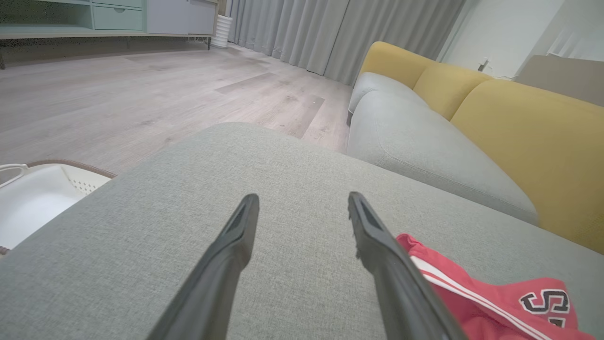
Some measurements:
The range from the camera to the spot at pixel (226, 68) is 227.0 centimeters.
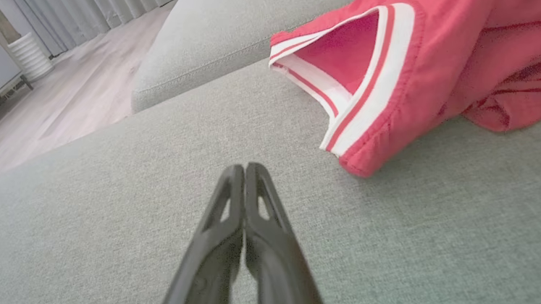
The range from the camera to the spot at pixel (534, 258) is 15.8 centimeters.
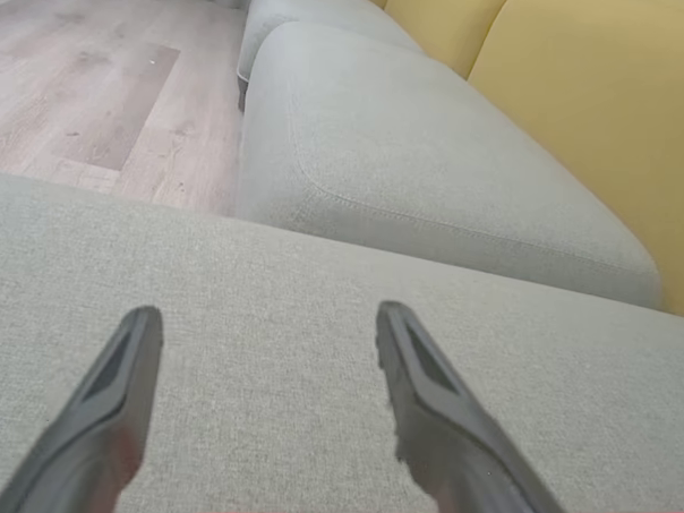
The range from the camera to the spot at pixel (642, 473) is 34.4 centimeters.
